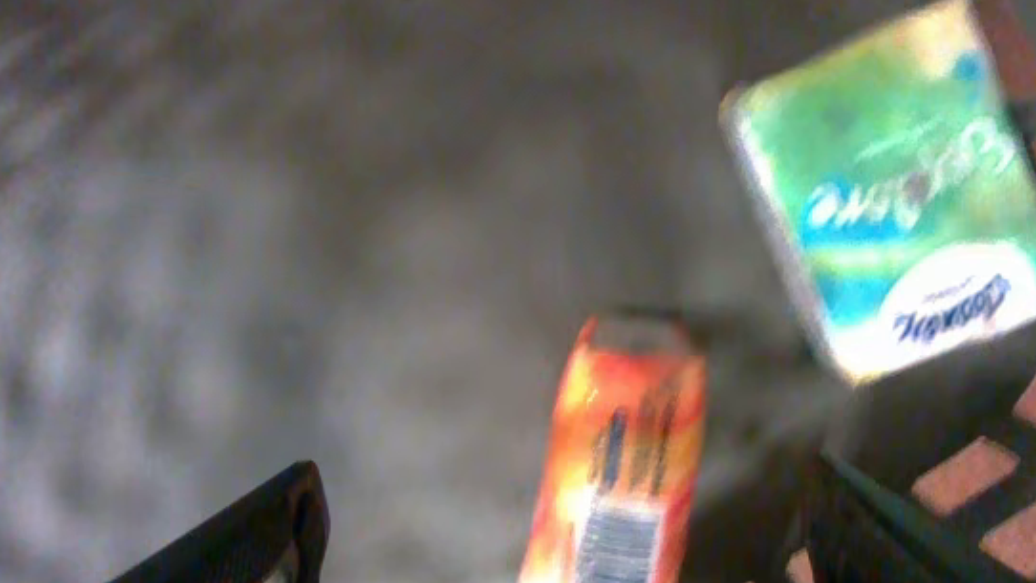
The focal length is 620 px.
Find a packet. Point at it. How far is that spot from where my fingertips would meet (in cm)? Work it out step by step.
Where the fingertips would meet: at (563, 492), depth ~ 9.5 cm
Packet: at (876, 140), depth ~ 13.0 cm
Ahead = object depth - fingertip depth = 13.0 - 9.5 = 3.5 cm
Right of the fingertips ~ 6.5 cm
Down from the fingertips ~ -6.2 cm
Total distance = sqrt(ahead**2 + right**2 + down**2) = sqrt(3.5**2 + 6.5**2 + (-6.2)**2) = 9.6 cm
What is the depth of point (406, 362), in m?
0.165
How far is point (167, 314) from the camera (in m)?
0.164
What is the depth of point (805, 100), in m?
0.132
